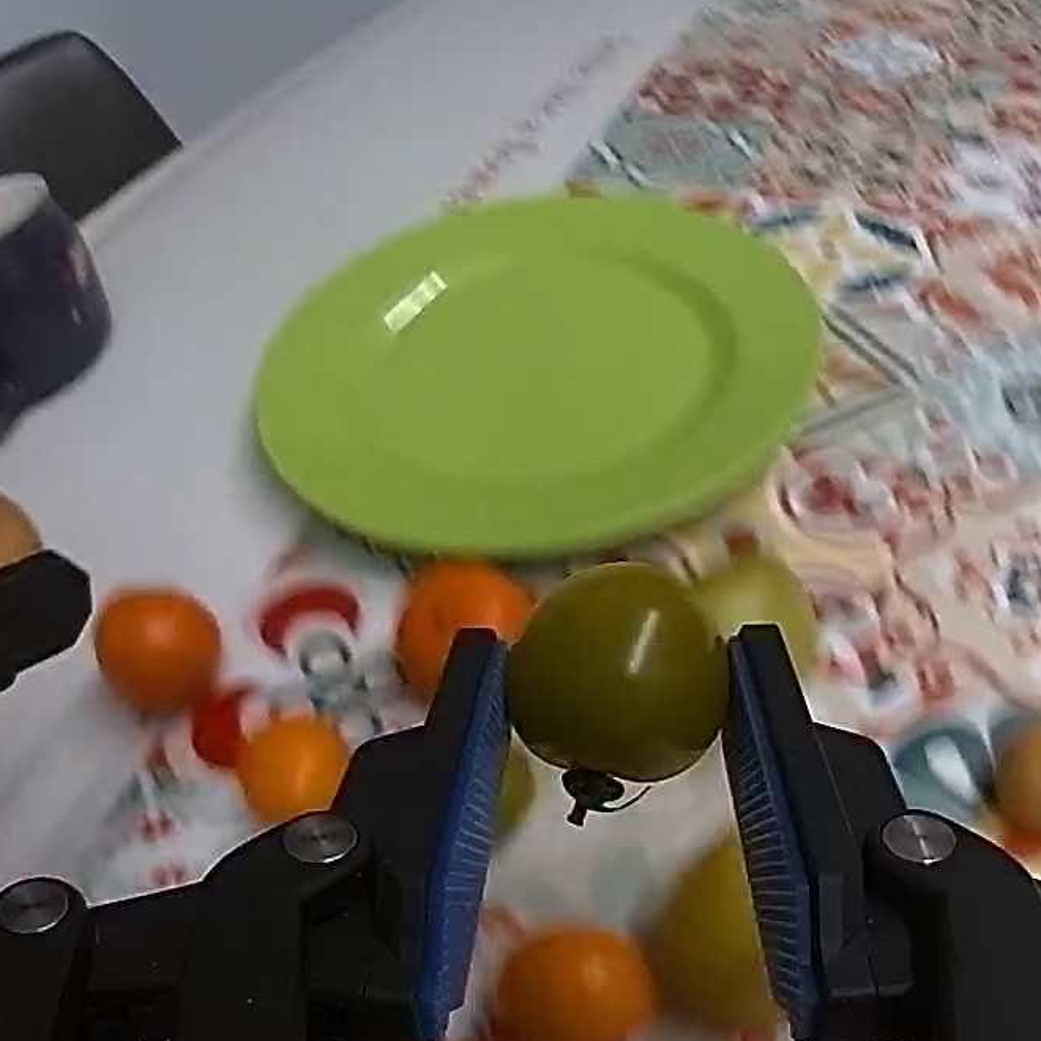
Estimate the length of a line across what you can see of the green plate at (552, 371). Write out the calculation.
True span ≈ 21.5 cm
Edges: (257, 376), (814, 376)
Span in the image = 814 − 257 = 557 px
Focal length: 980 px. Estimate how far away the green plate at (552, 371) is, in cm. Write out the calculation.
Distance = focal length × true span / span in the image = 980 × 21.5 / 557 = 37.8 cm
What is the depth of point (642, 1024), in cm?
18.3
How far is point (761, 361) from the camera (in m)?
0.357
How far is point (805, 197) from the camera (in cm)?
48.5
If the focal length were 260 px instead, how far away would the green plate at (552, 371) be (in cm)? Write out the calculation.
Distance = focal length × true span / span in the image = 260 × 21.5 / 557 = 10.0 cm
